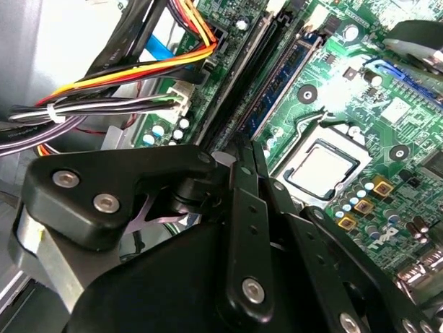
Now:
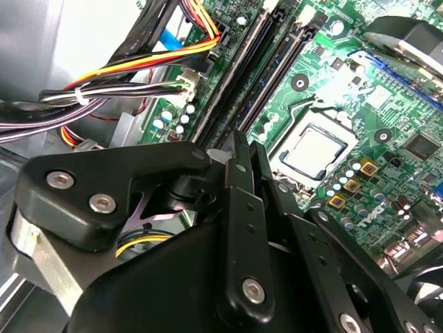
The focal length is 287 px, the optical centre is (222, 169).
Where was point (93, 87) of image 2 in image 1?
[69, 104]
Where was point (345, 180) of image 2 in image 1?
[357, 201]
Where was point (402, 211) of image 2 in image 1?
[419, 234]
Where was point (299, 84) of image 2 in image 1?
[306, 96]
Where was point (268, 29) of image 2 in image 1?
[272, 34]
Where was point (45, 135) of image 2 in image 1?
[18, 156]
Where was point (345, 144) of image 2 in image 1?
[357, 162]
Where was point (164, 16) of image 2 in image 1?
[149, 20]
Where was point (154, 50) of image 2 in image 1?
[139, 60]
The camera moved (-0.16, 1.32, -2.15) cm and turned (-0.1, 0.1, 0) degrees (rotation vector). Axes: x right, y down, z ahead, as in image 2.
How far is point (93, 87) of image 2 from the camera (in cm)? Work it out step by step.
Same point in image 1: (69, 104)
Lens distortion: small
With the camera's turn undone = (69, 104) rotated by (0.1, -0.1, 0) degrees = (68, 103)
Disparity in x = 68 − 93 = -25 px
Pixels from centre = 68 − 222 = -154 px
Depth = (focal length × move right − pixels from centre × move ahead) ÷ disparity = (287 × (-0.16) − (-154) × (-2.15)) ÷ (-25) = (-45.92 − 331.1) ÷ (-25) = -377.02 ÷ (-25) = 15.1 cm
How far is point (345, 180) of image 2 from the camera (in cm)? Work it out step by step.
Same point in image 1: (357, 201)
Lens distortion: small
With the camera's turn undone = (357, 201) rotated by (0.1, -0.1, 0) degrees = (356, 200)
Disparity in y = 200 − 180 = 20 px
Pixels from centre = 200 − 169 = 31 px
Depth = (focal length × move down − pixels from centre × move ahead) ÷ disparity = (287 × 1.32 − 31 × (-2.15)) ÷ 20 = (378.84 − (-66.65)) ÷ 20 = 445.49 ÷ 20 = 22.3 cm
